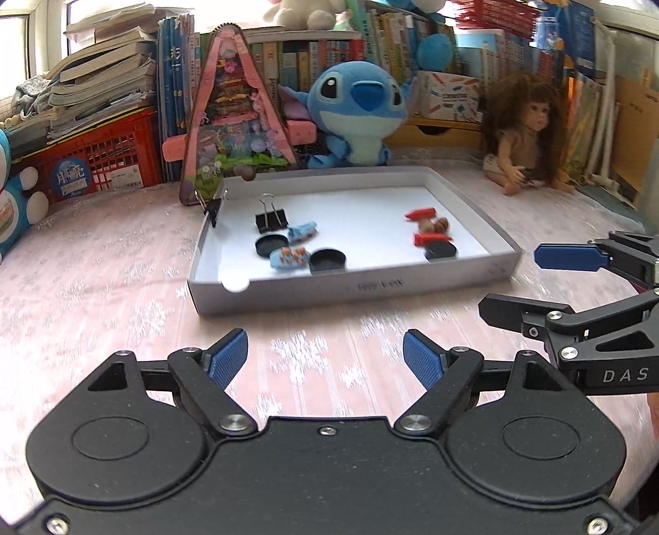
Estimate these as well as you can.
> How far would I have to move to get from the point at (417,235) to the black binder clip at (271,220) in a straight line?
6.3 inches
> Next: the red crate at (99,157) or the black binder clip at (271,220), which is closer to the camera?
The black binder clip
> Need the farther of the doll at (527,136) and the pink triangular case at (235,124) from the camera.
The doll
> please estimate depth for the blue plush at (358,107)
15.0 inches
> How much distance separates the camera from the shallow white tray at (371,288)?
9.5 inches
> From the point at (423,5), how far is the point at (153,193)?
24.6 inches
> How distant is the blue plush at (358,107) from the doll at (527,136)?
13.5 inches
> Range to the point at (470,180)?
19.0 inches
